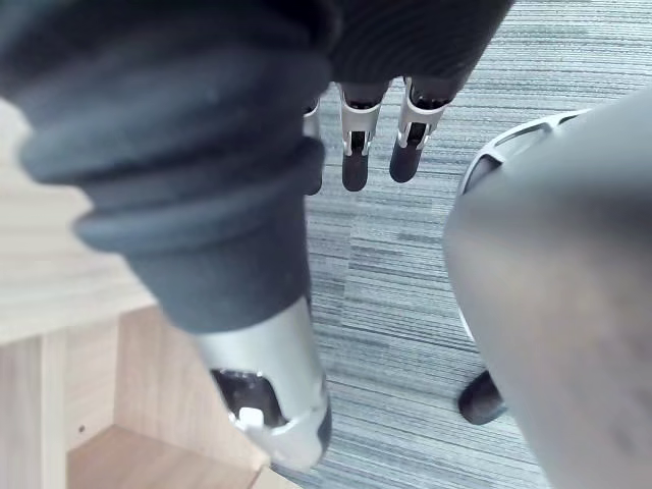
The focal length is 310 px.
Q1. Give the pixel coordinates of the carpet.
A1. x=408, y=285

Q2. From the camera's point of view, is point x=556, y=293 more than 30 cm away?
A2. no

